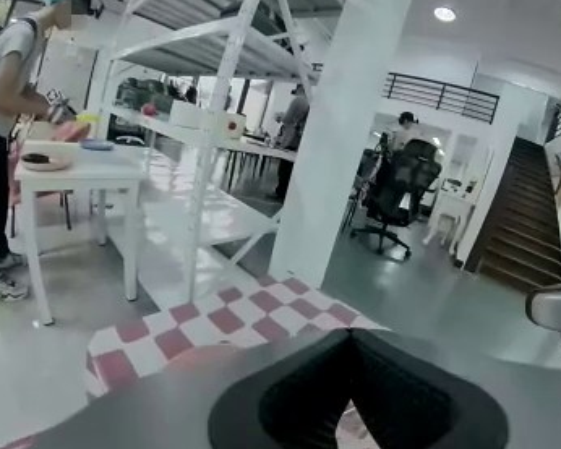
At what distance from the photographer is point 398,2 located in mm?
804

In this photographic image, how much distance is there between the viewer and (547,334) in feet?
3.94

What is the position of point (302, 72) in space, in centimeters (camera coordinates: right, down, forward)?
(7.0, -67.4, 97.4)

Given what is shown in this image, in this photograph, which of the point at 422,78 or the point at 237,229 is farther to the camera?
the point at 422,78

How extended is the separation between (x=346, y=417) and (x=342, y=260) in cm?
172.3

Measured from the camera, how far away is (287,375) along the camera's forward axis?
72 mm

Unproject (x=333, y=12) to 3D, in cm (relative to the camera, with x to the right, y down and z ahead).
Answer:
(22.1, -116.3, 104.9)

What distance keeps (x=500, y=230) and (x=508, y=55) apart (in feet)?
16.44

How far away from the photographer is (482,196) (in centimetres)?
208.0

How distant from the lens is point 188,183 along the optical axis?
170.9 centimetres

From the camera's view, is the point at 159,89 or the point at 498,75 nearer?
the point at 159,89

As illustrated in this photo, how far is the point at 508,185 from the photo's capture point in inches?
70.57

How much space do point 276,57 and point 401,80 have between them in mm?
6034

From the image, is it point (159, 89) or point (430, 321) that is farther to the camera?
point (159, 89)

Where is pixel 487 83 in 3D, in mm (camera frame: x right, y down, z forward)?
(4843, -3518, 3996)

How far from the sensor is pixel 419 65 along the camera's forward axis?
4858 mm

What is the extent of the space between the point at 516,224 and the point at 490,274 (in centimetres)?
107.8

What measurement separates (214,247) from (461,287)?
2212 millimetres

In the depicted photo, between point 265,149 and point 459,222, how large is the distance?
280.0 cm

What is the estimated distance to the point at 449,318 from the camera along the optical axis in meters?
1.44

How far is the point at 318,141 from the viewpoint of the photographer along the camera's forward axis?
1.03 metres

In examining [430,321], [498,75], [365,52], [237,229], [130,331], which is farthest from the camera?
[498,75]

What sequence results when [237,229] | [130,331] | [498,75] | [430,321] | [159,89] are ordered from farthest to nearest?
[498,75] → [159,89] → [430,321] → [237,229] → [130,331]
